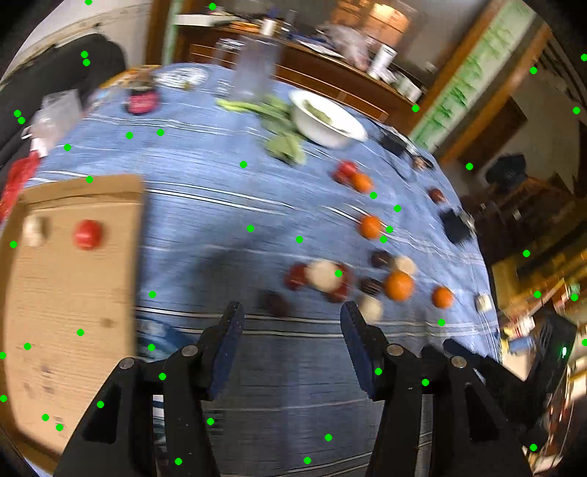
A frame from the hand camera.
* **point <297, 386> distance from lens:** 18cm
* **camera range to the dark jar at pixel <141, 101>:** 26cm
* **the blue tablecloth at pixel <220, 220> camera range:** 23cm
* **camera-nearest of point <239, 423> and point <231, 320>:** point <231, 320>
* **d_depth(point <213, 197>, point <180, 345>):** 8cm
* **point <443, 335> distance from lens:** 26cm
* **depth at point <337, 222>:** 29cm
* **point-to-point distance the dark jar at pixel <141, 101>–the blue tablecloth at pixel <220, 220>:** 28cm
